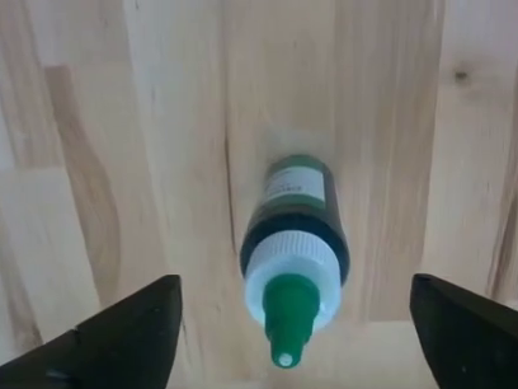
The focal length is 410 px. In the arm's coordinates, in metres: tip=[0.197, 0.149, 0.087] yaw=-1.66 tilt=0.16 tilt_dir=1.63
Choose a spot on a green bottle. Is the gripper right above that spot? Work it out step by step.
Green bottle: at (293, 248)
Where the gripper would land: (308, 299)
Error right in the image ≈ -0.005 m
Error up in the image ≈ 0.012 m
Image right, in the arm's axes = (cos(yaw), sin(yaw)) = (cos(-1.66), sin(-1.66)) = (-0.089, -0.996)
Image up, in the arm's axes = (-sin(yaw), cos(yaw)) = (0.996, -0.089)
Move = error right × image right + error up × image up = -0.005 × (-0.089, -0.996) + 0.012 × (0.996, -0.089) = (0.012, 0.004) m
New position = tip + move = (0.197, 0.149) + (0.012, 0.004) = (0.209, 0.153) m
Length of the move = √(0.012² + 0.004²) = 0.013 m
Lined up (within 0.02 m)? 0.013 < 0.02, so yes
